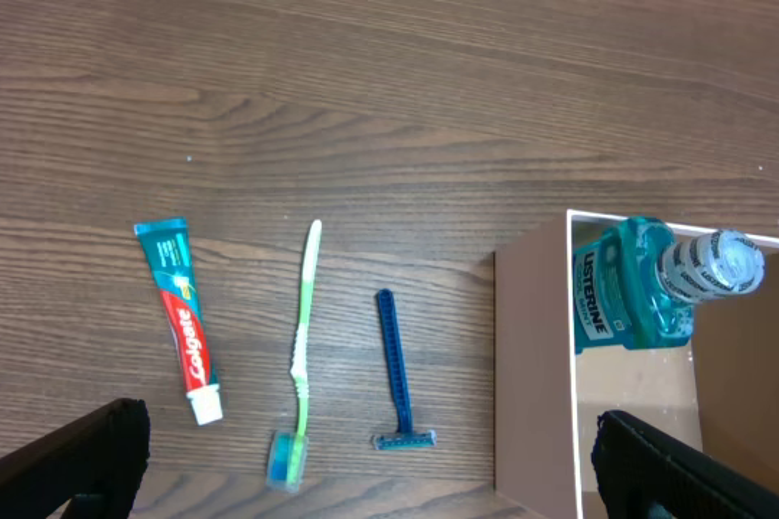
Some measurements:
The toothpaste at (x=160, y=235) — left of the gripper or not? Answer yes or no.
Yes.
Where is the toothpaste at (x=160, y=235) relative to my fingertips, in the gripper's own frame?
Left: 14.6 cm; down: 5.6 cm; forward: 23.0 cm.
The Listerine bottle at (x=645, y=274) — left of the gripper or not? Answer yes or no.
No.
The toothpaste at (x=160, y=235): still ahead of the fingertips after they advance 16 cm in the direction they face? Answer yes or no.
Yes.
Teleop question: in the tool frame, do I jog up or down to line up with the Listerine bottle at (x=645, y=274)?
Down.
